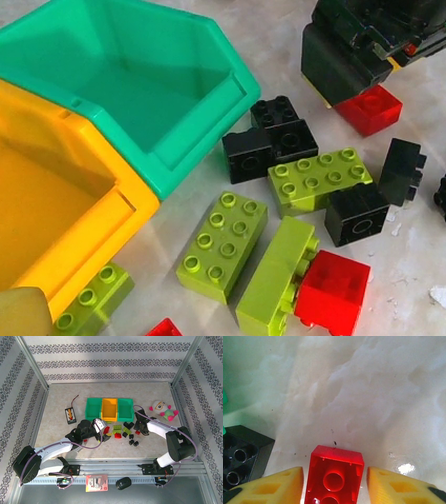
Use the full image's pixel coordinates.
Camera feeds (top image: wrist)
the lime brick at (276, 278) depth along approach from fingertips (inches): 4.0
the lime brick at (276, 278) left/right from fingers (inches): 0.5 to the right
